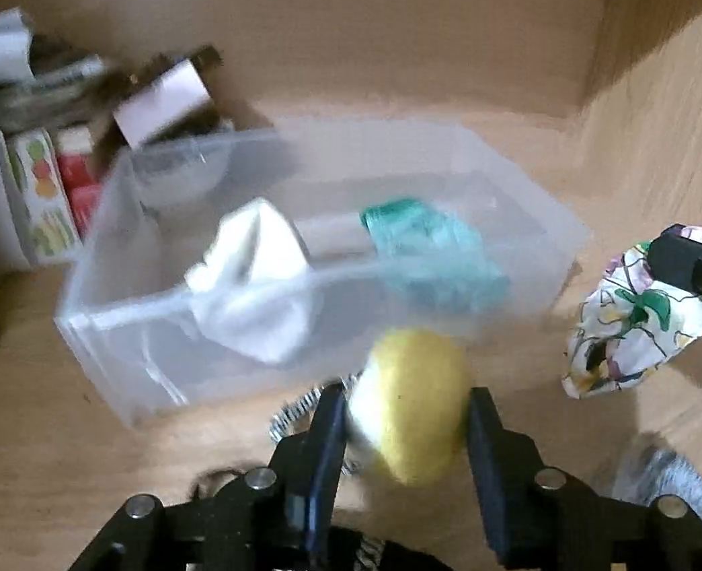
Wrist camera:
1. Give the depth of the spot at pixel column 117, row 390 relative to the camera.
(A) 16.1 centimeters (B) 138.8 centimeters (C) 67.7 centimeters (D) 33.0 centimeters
(A) 16.1 centimeters
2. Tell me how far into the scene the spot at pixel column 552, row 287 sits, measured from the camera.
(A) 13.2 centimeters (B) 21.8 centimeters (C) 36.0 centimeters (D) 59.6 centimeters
(B) 21.8 centimeters
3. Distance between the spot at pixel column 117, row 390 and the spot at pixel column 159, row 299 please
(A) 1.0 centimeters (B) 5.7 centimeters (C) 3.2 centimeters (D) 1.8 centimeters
(B) 5.7 centimeters
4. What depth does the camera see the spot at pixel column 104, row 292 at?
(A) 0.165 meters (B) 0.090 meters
(A) 0.165 meters
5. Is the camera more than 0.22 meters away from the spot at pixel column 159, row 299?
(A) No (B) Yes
(A) No
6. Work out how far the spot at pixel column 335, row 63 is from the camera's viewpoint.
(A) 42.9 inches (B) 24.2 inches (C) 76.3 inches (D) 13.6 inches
(D) 13.6 inches
